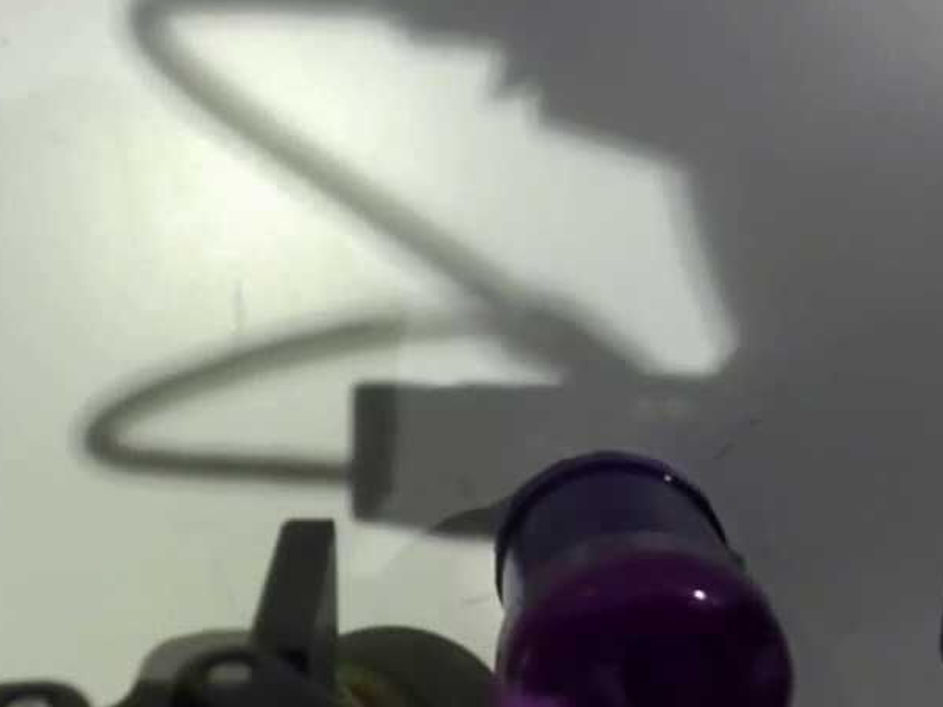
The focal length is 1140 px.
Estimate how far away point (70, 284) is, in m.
0.220
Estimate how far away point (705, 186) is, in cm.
21.0
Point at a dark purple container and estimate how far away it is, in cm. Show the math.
Location: (652, 679)
Edge pixels: (500, 633), (783, 633)
Size in pixels = 783 - 500 = 283 px
Real size ≈ 4.3 cm
Distance = focal length × real size / size in pixels = 1140 × 4.3 / 283 = 17.3 cm
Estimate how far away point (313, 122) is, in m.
0.210
